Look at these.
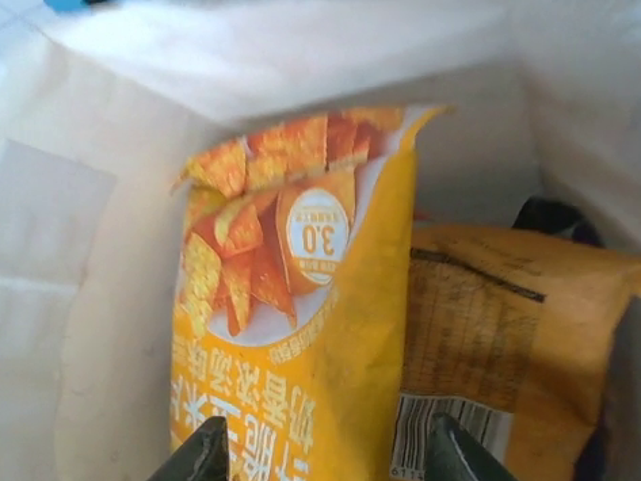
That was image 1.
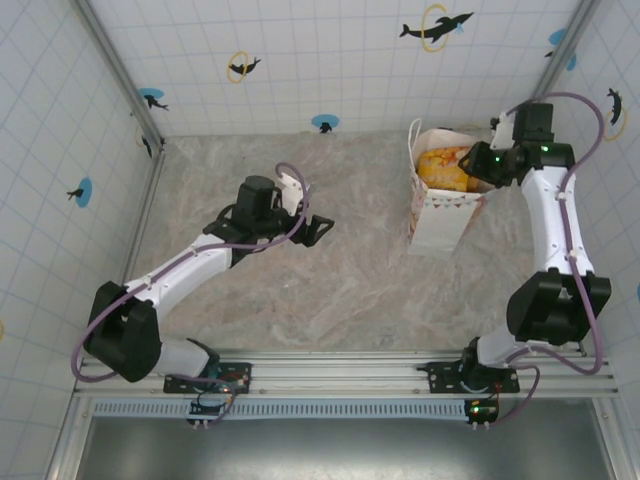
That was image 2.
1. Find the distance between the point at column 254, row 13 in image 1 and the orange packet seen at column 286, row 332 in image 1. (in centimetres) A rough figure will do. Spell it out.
Seven centimetres
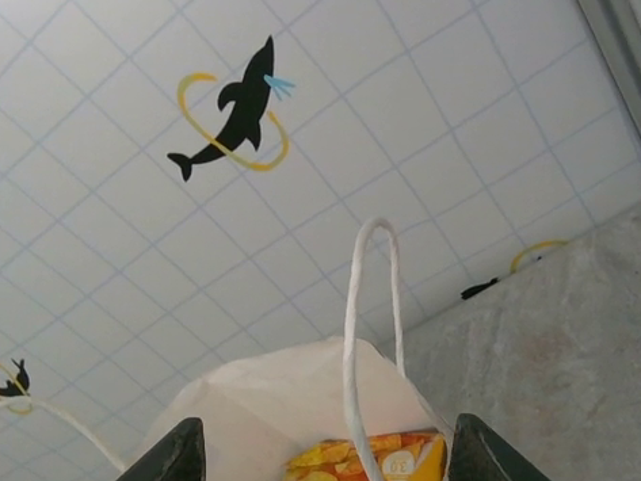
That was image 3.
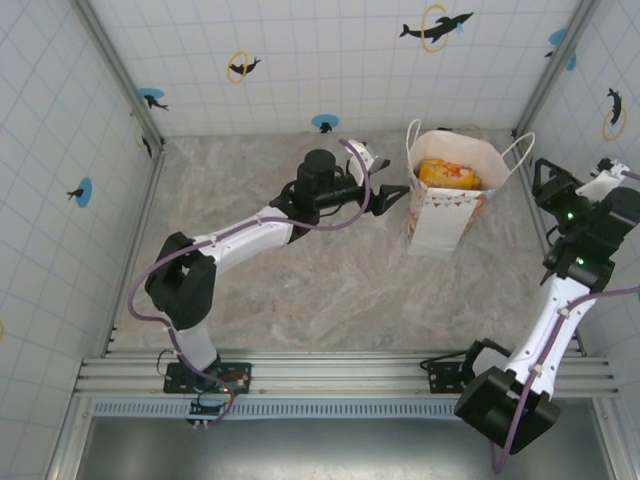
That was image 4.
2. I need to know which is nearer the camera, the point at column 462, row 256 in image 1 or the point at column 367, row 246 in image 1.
The point at column 367, row 246 in image 1
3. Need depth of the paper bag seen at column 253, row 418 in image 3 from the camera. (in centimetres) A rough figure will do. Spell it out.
Thirty-six centimetres
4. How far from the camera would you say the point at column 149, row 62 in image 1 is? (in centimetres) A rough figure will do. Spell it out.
Fourteen centimetres
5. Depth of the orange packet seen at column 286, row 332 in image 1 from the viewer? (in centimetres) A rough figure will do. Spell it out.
Thirteen centimetres
